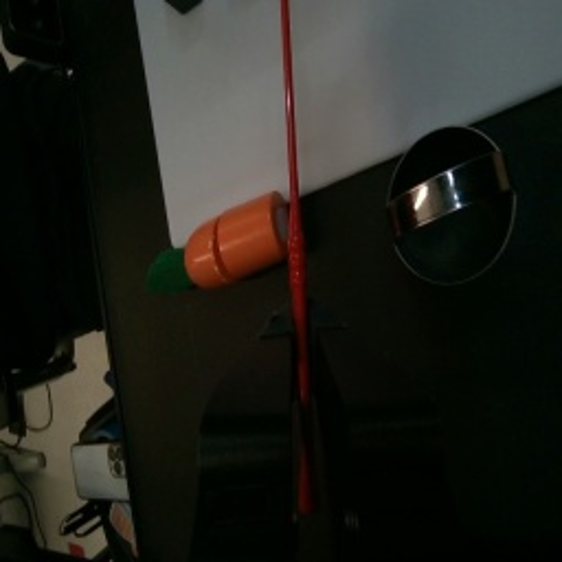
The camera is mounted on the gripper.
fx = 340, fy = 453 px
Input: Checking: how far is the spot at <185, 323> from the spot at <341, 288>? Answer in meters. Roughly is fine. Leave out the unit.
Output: 0.14
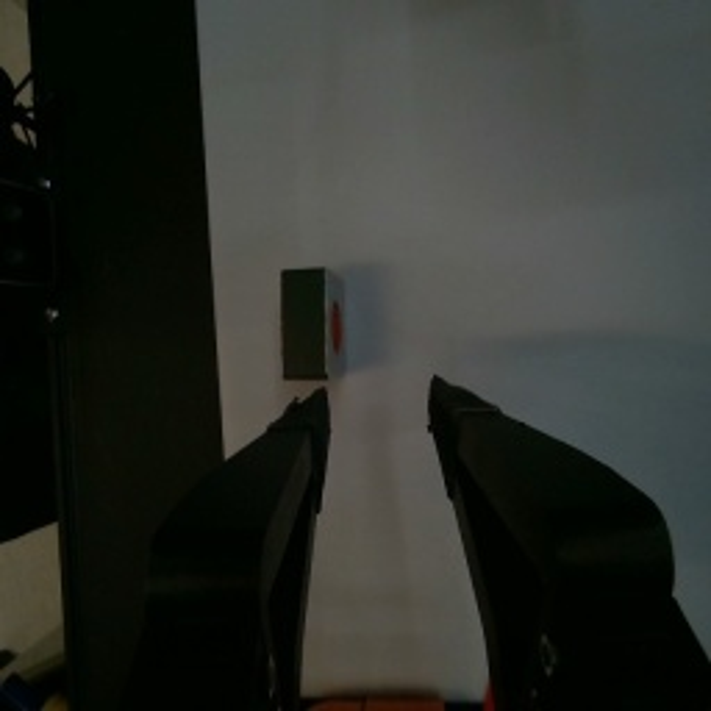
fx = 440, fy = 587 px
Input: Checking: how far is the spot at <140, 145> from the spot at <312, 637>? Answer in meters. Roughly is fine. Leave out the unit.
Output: 0.21
